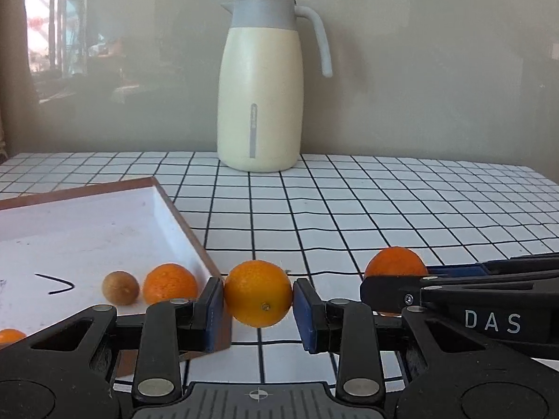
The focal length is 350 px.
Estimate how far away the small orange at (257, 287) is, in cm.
14.9
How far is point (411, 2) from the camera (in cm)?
53.5
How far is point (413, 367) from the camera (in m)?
0.075
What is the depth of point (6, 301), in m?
0.222
